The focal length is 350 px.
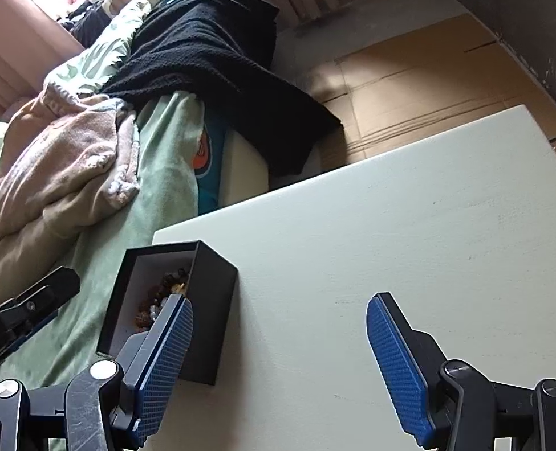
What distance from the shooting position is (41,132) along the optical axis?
62.5cm

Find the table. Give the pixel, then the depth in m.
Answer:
(443, 247), 0.243 m

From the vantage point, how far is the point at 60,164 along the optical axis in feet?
1.71

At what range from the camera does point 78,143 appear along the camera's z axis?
1.753 feet

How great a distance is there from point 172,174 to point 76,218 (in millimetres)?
171

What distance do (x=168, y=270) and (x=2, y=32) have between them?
193.9 centimetres

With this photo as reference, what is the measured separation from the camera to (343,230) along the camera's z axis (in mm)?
297

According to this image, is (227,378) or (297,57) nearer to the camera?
(227,378)

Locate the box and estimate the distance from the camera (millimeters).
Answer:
[210, 308], 290 millimeters

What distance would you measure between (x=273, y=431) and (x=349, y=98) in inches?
40.11

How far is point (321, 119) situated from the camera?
3.108 feet

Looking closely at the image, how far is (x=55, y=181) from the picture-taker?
1.654ft

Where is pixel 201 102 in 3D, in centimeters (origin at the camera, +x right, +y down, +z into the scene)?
(-15.8, -25.3, 68.2)

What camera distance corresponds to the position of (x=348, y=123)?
997 mm

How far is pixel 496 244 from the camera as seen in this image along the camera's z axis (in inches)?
8.65

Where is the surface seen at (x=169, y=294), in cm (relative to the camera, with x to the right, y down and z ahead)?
(-10.6, 6.7, 32.7)

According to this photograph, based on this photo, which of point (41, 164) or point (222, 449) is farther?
point (41, 164)

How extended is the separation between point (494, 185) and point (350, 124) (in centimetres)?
80.1

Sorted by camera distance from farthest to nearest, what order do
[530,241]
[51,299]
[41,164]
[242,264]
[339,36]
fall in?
1. [339,36]
2. [41,164]
3. [242,264]
4. [530,241]
5. [51,299]
